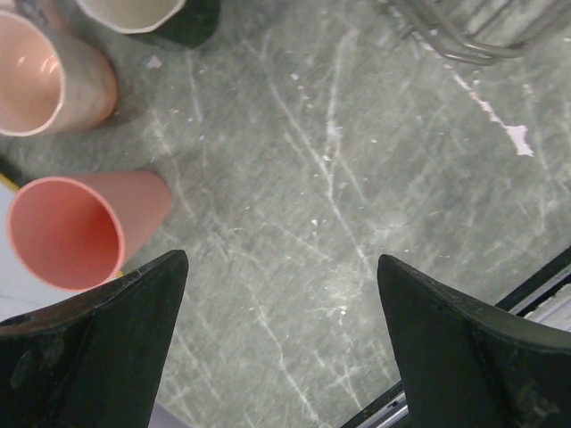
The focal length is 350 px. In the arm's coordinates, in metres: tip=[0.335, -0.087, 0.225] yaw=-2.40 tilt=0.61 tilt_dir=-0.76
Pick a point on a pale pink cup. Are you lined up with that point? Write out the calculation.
Pale pink cup: pixel (76, 226)
Going straight down, the gripper lands at: (300, 180)
Gap right in the image ≈ -0.197 m
Gap up in the image ≈ -0.030 m
Image right, in the arm's axes = (cos(yaw), sin(yaw)) = (cos(-2.40), sin(-2.40)) = (-0.737, -0.675)
Image up, in the arm's axes = (-sin(yaw), cos(yaw)) = (0.675, -0.737)
Move = gap right · image right + gap up · image up = -0.197 · (-0.737, -0.675) + (-0.030) · (0.675, -0.737) = (0.125, 0.155) m
Goal = tip + move = (0.335, -0.087) + (0.125, 0.155) = (0.460, 0.068) m
Distance to move = √(0.125² + 0.155²) = 0.199 m
Lined up (within 0.02 m)? 0.199 ≥ 0.02, so no
